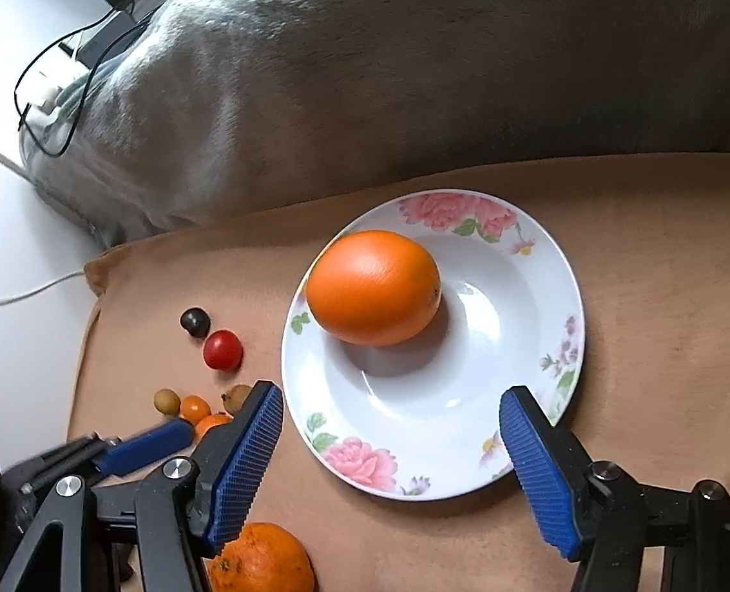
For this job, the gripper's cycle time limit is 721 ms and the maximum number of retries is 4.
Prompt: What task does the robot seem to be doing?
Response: Sorting or placing fruit

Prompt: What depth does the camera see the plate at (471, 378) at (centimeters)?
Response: 21.3 cm

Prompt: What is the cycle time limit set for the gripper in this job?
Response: The gripper's cycle time limit is 721 ms.

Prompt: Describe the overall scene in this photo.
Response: A white plate with pink flowers sits on a tan surface and holds a smooth orange fruit. Several smaller round items and another orange fruit lie to the left of and below the plate, near black gripper parts with blue pads. A grey fuzzy fabric runs along the top, with dark cables in the upper left corner.

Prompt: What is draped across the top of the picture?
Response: It is a soft, fuzzy grey blanket or cover.

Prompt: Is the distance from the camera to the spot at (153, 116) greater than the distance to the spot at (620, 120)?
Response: yes

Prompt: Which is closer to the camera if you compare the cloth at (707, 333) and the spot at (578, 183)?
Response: the cloth at (707, 333)

